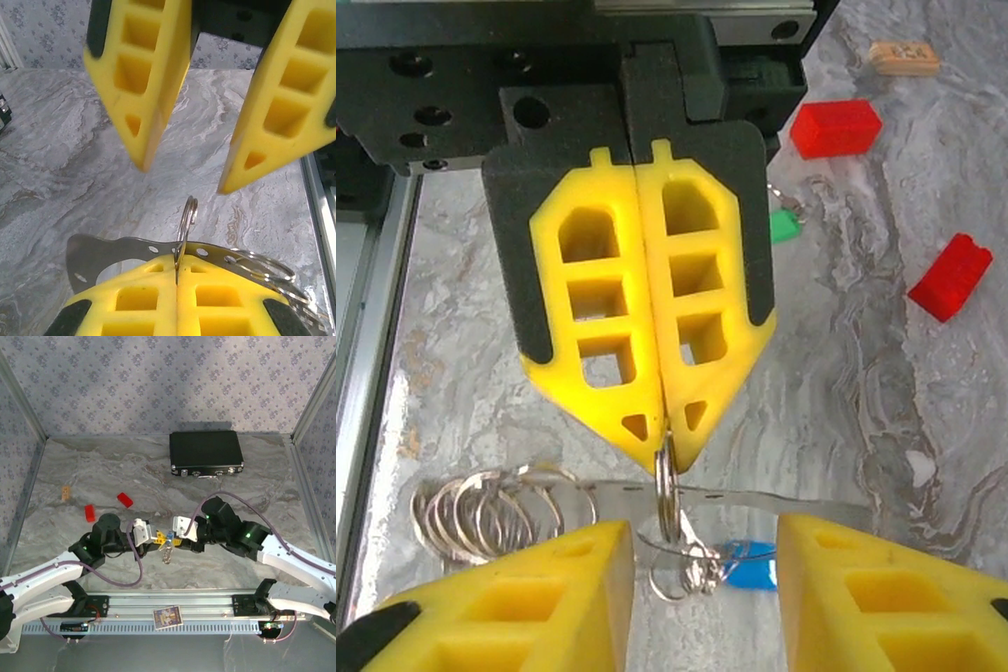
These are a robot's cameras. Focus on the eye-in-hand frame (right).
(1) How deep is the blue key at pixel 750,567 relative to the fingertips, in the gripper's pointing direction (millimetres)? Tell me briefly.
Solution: 126 mm from the fingertips.
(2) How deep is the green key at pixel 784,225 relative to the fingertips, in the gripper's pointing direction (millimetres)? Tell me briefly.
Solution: 308 mm from the fingertips.
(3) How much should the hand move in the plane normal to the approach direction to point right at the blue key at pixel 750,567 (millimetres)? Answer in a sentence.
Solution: The move is 24 mm to the right and 147 mm down.
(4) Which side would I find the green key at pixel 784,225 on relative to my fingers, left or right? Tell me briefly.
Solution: Confirmed: right.
